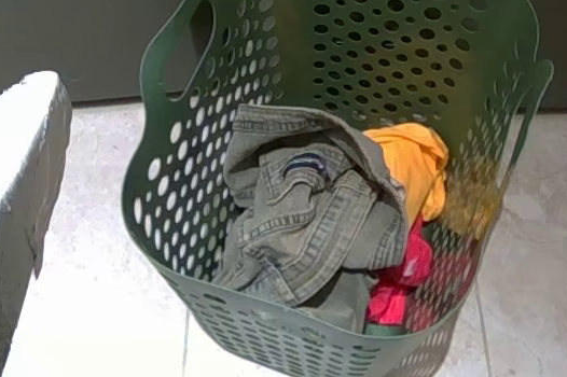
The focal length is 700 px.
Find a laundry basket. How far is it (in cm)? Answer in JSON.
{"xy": [372, 33], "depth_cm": 78.4}
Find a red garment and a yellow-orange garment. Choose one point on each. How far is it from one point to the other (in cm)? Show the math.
Red garment: pixel (401, 279), depth ≈ 74.7 cm
Yellow-orange garment: pixel (415, 150), depth ≈ 80.2 cm
Gap in the image plane ≈ 13.9 cm
Depth gap = 80.2 - 74.7 = 5.5 cm
Total distance = sqrt(gap in the image plane^2 + depth gap^2) = sqrt(13.9^2 + 5.5^2) = 14.9 cm
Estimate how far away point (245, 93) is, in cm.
76.4
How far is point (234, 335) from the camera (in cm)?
66.2
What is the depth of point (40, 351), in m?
0.786
